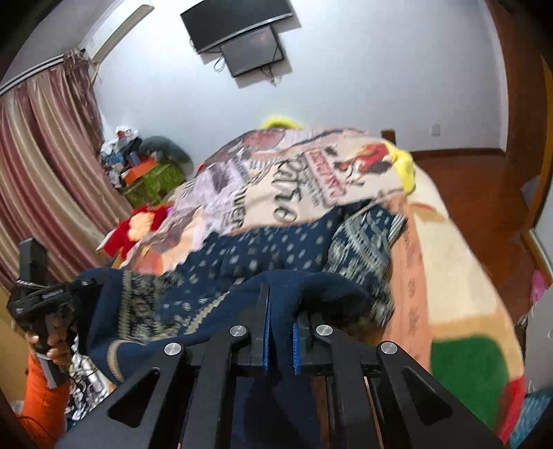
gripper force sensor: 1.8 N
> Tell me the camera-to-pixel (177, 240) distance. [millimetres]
It's about 581 mm away.
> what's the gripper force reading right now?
The gripper force sensor reads 1.8 N.
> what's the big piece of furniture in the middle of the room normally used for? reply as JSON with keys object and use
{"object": "bed", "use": "sleeping"}
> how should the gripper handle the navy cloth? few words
grip firmly, lift slowly, avoid snagging
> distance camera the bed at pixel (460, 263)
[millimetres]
Roughly 219 mm.
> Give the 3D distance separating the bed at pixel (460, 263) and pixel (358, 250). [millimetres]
Roughly 163 mm in a straight line.
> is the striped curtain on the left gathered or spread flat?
It's gathered in folds.
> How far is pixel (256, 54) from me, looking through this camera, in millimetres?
Estimated at 1028 mm.
